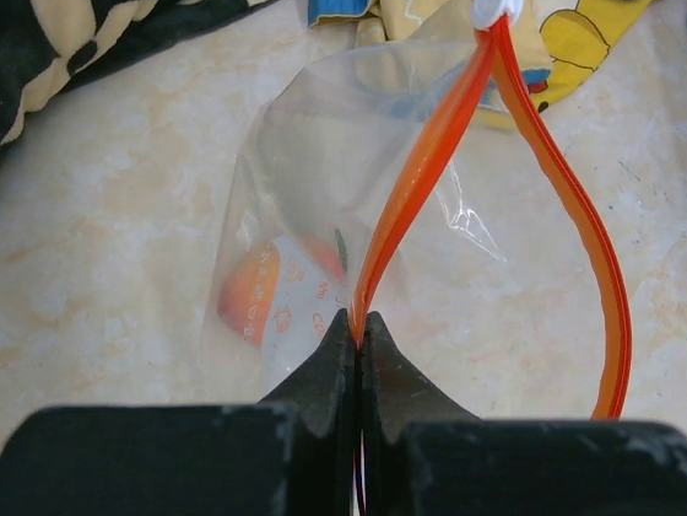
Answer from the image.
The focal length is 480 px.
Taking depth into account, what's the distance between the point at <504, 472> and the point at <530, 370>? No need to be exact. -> Roughly 35 cm
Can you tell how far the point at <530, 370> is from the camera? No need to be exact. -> Roughly 35 cm
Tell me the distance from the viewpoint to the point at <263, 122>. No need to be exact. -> Roughly 39 cm
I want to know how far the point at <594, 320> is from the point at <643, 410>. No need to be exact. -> Roughly 7 cm
